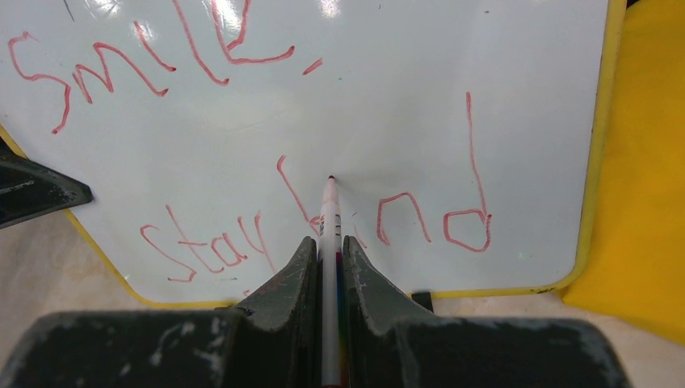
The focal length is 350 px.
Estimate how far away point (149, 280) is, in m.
0.296
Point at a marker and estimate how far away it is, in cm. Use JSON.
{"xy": [329, 224], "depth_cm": 15.4}
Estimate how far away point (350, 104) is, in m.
0.180
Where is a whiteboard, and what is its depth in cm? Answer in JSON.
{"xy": [198, 104], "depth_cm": 19.4}
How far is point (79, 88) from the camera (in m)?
0.200
